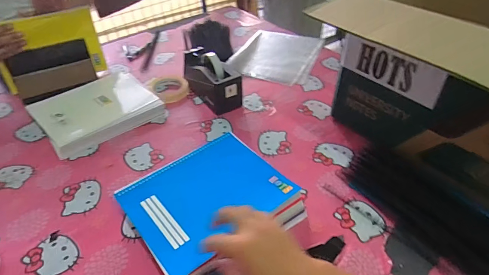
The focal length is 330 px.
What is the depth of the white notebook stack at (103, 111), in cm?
81.0
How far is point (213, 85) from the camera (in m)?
0.807
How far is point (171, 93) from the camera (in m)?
0.874
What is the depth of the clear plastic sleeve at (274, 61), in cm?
105.0
